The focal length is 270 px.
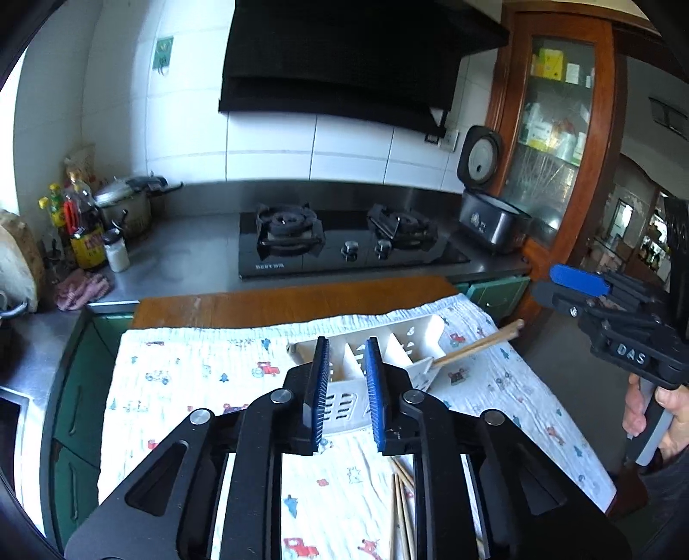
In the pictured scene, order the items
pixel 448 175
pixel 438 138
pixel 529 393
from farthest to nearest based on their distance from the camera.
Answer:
pixel 448 175 > pixel 438 138 > pixel 529 393

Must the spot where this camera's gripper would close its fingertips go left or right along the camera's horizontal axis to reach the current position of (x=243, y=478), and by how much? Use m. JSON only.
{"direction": "left", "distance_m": 0.023}

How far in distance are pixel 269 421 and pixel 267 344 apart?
39.7cm

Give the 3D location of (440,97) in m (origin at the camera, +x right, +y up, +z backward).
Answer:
(0.374, 0.731, -0.843)

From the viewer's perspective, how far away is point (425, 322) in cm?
34.0

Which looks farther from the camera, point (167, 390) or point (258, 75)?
point (258, 75)

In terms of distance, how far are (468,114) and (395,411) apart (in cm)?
137.3

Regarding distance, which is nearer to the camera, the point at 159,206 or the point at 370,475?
the point at 370,475

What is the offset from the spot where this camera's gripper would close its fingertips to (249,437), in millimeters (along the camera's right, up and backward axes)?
(-25, -6, 75)

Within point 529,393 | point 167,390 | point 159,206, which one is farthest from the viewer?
point 159,206

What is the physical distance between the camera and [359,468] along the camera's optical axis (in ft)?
0.906

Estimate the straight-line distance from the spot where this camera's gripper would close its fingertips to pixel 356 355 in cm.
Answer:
19.4

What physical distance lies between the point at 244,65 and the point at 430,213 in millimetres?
1033

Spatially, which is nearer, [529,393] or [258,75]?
[529,393]

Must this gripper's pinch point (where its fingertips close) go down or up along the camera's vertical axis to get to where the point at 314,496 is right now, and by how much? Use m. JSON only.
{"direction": "down", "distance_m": 0.226}

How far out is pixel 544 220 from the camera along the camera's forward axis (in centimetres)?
94.5

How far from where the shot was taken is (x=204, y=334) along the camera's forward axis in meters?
0.423

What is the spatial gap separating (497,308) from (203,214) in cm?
120.3

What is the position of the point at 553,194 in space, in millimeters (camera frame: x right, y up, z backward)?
(906, 371, -866)

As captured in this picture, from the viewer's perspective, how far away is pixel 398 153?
1039mm

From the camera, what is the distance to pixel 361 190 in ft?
3.486

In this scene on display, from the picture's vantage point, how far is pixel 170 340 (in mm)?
391

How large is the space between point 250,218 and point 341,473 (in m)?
0.837

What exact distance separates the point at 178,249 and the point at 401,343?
0.670 m

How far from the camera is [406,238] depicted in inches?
35.50

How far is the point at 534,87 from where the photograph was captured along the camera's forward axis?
0.776 m

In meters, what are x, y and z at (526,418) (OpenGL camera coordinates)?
(0.318, -0.248, -0.344)
